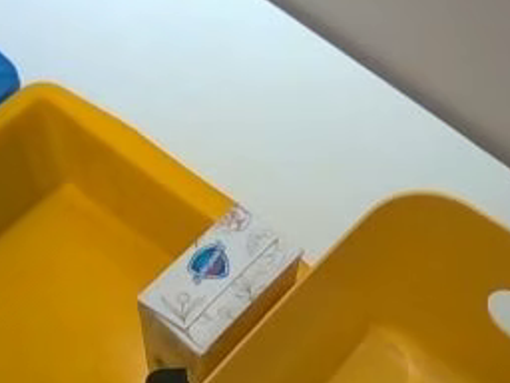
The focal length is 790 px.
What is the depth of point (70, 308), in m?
0.396
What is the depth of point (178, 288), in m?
0.300
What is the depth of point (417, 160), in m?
0.466
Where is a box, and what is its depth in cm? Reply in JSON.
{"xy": [206, 300], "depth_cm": 29.9}
